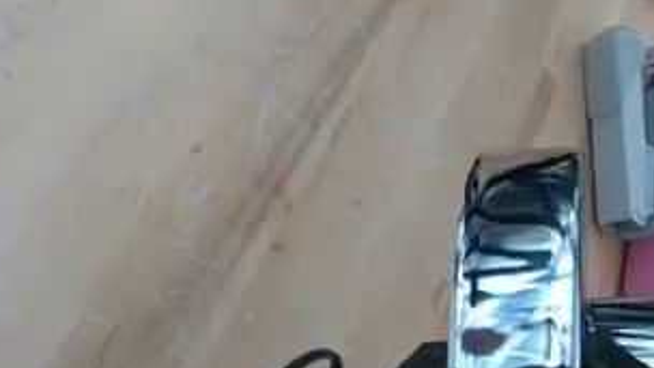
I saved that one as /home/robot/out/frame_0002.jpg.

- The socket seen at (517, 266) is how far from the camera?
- About 3.6 inches from the camera.
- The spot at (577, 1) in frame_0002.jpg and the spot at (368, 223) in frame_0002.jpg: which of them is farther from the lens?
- The spot at (577, 1) in frame_0002.jpg lies farther out.
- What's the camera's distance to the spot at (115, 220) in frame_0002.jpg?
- I'd say 9.3 inches.
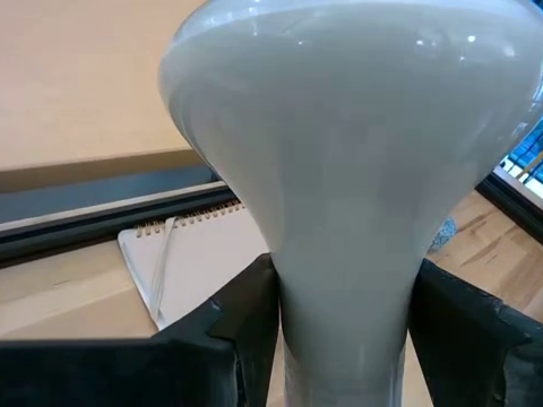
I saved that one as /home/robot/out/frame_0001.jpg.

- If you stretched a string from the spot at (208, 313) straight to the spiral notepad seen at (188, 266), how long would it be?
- That's roughly 10.1 inches.
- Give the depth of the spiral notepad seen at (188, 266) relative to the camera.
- The spiral notepad seen at (188, 266) sits about 12.4 inches away.
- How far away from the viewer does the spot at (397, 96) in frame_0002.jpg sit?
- It's roughly 12.3 inches from the lens.
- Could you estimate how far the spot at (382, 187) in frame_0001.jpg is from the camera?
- About 2.7 inches from the camera.
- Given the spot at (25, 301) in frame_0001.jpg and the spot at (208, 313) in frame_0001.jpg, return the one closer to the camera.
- The spot at (208, 313) in frame_0001.jpg is nearer.
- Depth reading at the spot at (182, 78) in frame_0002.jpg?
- I'd estimate 10.1 inches.
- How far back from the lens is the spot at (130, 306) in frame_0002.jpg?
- The depth is 9.1 inches.
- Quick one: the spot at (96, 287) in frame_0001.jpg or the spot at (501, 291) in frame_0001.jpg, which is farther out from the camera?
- I think the spot at (501, 291) in frame_0001.jpg.
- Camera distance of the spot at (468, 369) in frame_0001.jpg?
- I'd estimate 2.6 inches.
